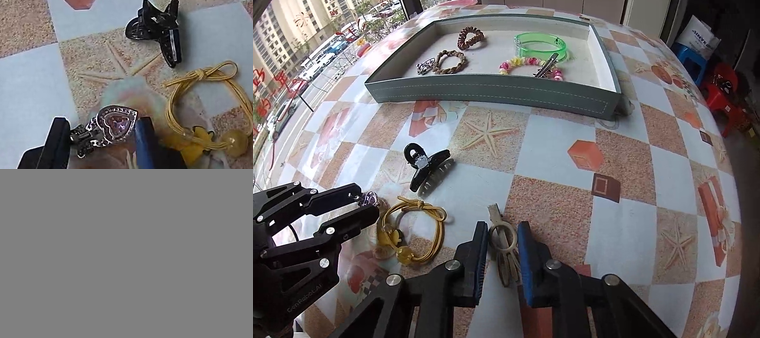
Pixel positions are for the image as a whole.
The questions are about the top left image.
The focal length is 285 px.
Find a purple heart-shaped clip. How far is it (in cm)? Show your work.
Pixel: (115, 123)
Edges: (98, 111), (111, 145)
Span in pixels = sqrt((111 - 98)**2 + (145 - 111)**2) = 36 px
Actual span ~ 1.7 cm
Distance = focal length * actual span / span in pixels = 285 * 1.7 / 36 = 13.5 cm
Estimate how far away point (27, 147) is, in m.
0.128
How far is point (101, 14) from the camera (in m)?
0.170
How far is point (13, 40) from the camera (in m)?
0.159
